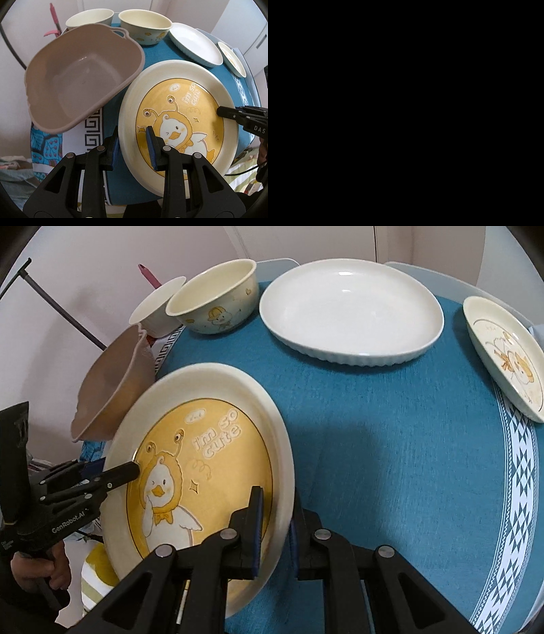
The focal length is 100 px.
> Is the point at (x=135, y=20) nearer the camera than the point at (x=202, y=95), or is it the reverse?
That would be the point at (x=202, y=95).
> From where the camera stands, is the point at (x=68, y=118) or the point at (x=69, y=71) closer?
Closer: the point at (x=68, y=118)
> What is the depth value of the beige basin seen at (x=79, y=83)? (Unit: centimeters)
The beige basin seen at (x=79, y=83) sits about 14.8 centimeters away.
> Work out how far the point at (x=149, y=101) is from the camera's viewpoint. (Unit: centimeters)
It's 14.1 centimeters away.
> how far away is the point at (x=97, y=86) from the camera in this shot
(Unit: centimeters)
Looks like 15.0 centimeters.
> Camera-to-point at (x=194, y=77) range? (Unit: centimeters)
Approximately 14.7 centimeters.
